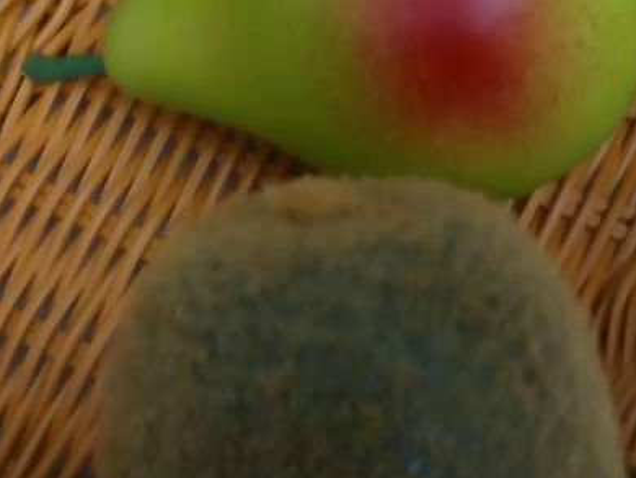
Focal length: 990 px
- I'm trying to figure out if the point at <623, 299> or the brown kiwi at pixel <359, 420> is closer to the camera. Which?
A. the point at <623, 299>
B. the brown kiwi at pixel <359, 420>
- B. the brown kiwi at pixel <359, 420>
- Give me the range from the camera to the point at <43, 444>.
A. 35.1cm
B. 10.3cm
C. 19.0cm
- C. 19.0cm
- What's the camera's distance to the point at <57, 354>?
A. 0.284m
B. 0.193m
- B. 0.193m
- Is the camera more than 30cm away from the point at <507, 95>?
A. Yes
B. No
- B. No
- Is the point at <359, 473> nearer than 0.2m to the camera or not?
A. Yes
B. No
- A. Yes
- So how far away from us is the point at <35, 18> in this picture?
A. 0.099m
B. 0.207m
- B. 0.207m
